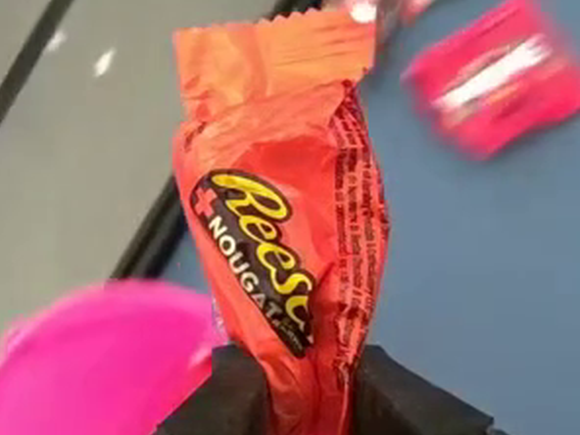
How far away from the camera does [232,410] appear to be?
77 millimetres

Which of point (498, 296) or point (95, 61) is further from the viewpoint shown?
point (95, 61)

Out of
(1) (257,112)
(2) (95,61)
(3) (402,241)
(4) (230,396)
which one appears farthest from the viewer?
(2) (95,61)

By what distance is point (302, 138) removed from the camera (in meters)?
0.102

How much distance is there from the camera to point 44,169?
149.0cm

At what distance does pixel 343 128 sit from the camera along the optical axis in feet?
0.341

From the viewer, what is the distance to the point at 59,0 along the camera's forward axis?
1.615m

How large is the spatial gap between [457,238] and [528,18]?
126mm

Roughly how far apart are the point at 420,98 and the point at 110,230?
1128 mm

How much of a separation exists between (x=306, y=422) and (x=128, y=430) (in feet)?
0.763

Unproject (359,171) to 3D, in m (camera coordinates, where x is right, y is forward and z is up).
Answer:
(0.011, 0.102, 0.007)

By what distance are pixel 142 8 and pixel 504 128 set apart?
134.6 cm

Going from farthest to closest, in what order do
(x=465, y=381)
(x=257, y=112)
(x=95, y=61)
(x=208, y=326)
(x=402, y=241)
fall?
(x=95, y=61)
(x=402, y=241)
(x=465, y=381)
(x=208, y=326)
(x=257, y=112)

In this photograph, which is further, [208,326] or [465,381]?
[465,381]

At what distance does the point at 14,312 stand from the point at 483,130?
4.332ft

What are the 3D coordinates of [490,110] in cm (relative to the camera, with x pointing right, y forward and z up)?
(10.3, 34.2, 5.4)

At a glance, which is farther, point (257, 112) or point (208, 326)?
point (208, 326)

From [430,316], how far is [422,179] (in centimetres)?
7.6

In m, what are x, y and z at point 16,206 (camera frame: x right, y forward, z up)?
(-0.655, 1.485, 0.025)

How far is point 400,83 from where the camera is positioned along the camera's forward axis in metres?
0.376

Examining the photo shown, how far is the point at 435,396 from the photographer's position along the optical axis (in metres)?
0.083

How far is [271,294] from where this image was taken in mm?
91

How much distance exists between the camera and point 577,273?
32.0 cm
